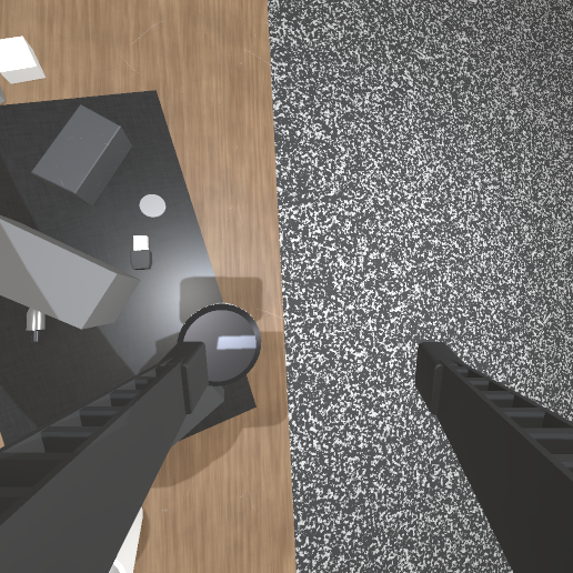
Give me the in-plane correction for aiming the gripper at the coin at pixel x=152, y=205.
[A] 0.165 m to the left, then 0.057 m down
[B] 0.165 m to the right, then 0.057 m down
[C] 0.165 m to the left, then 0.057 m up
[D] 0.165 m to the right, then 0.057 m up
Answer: C
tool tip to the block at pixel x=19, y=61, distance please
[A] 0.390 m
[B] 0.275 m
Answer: A
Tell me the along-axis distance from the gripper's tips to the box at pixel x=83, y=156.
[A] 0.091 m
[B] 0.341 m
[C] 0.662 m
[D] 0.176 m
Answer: D
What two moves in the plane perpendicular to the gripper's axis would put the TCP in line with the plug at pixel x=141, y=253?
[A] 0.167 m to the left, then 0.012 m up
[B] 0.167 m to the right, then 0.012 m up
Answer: A
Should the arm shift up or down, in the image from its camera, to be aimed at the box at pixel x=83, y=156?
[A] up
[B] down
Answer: A
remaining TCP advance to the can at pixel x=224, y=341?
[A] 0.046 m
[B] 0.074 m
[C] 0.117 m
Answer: B
